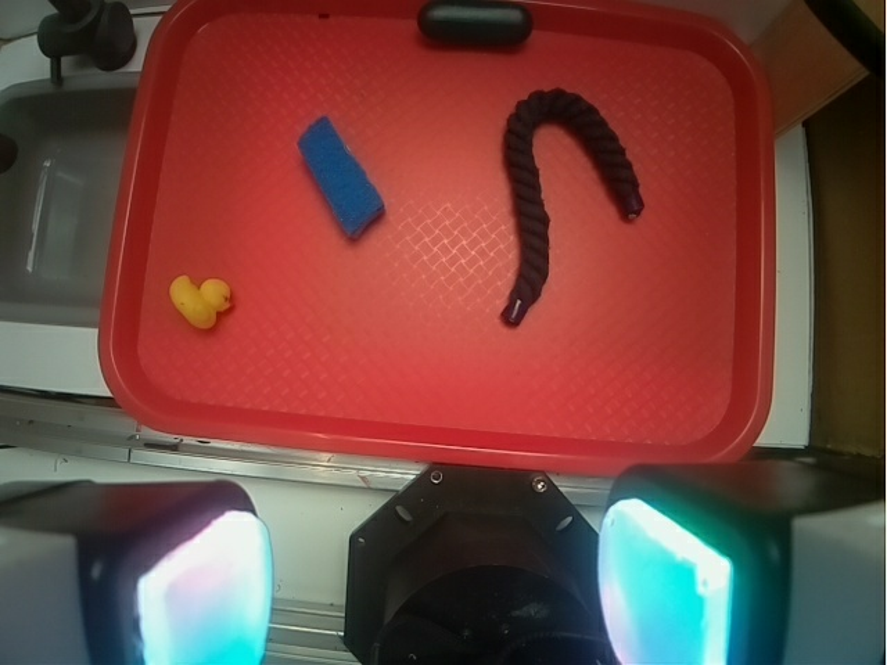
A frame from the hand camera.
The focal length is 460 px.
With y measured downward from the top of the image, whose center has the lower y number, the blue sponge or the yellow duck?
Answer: The blue sponge.
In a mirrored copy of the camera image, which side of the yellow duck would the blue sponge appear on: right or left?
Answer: Left.
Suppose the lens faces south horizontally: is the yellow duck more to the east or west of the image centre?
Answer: East.
